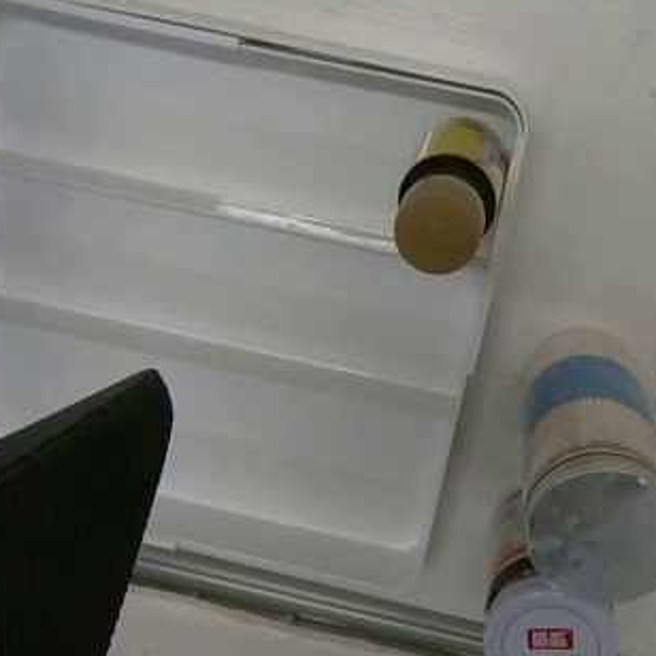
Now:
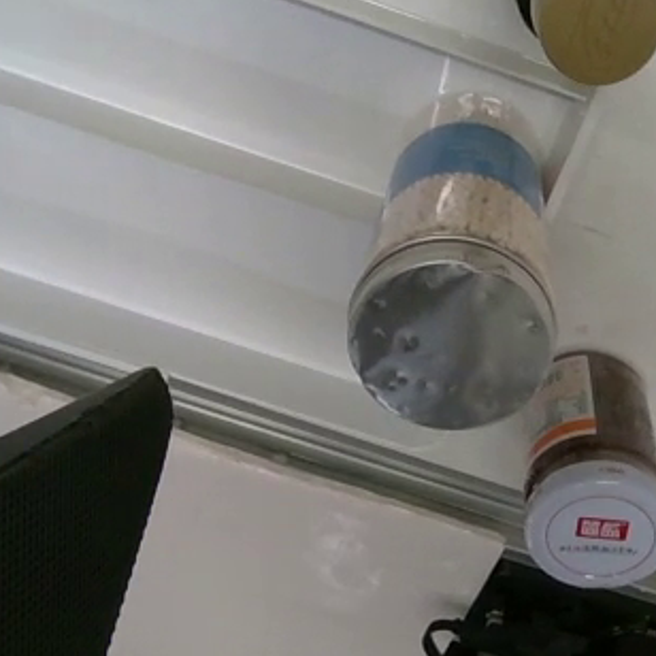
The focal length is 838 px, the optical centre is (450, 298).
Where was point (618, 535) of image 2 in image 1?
[566, 644]
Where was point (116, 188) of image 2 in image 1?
hidden
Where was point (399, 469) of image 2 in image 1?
[393, 618]
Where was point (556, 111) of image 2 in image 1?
[475, 291]
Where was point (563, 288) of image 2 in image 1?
[508, 432]
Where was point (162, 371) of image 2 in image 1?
[172, 540]
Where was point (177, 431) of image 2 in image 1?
[194, 600]
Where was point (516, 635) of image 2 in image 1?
out of view
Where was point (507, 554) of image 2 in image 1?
out of view
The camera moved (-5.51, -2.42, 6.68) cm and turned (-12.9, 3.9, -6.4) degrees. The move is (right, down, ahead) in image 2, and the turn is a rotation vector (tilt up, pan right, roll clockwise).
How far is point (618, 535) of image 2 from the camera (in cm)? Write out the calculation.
In image 1: (566, 644)
Lens distortion: small
Corrected for the turn = (566, 644) rotated by (12.9, -3.9, 6.4) degrees = (476, 445)
Disparity in x = 476 - 618 = -142 px
Pixels from centre = 476 - 450 = 26 px
Depth = (focal length · move right - pixels from centre · move ahead) / disparity = (838 · (-5.51) - 26 · 6.68) / (-142) = (-4617.38 - 173.68) / (-142) = -4791.06 / (-142) = 33.7 cm
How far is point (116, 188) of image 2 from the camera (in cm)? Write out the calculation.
In image 1: hidden, so can't triangulate
Estimated depth ≈ 37.8 cm
